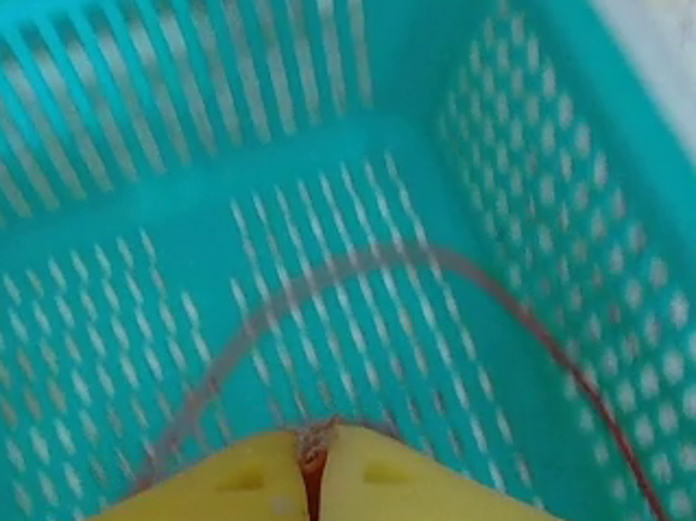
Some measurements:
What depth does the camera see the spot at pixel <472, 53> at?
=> roughly 284 millimetres
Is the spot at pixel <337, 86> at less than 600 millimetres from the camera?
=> yes
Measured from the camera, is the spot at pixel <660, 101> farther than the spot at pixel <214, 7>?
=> no
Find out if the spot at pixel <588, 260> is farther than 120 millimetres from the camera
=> yes
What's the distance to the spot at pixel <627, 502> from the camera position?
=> roughly 268 millimetres
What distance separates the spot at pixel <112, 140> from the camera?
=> roughly 302 millimetres
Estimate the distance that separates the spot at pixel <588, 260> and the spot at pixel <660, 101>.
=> roughly 52 millimetres
